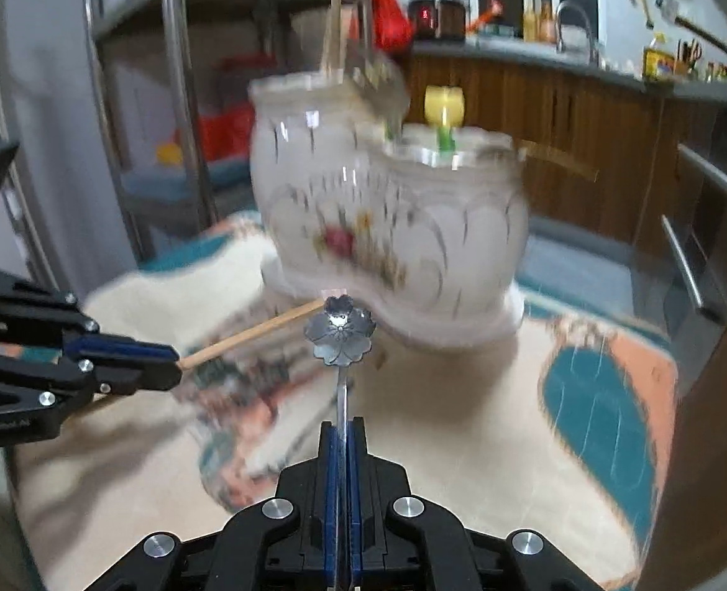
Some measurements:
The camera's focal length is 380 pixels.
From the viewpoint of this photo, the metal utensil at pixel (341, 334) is 15 cm away.
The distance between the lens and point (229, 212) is 65 cm.
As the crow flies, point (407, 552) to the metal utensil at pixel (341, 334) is 9 cm.
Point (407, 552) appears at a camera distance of 7 cm.
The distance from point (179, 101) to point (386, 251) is 51 cm.
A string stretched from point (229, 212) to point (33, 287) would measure 52 cm.
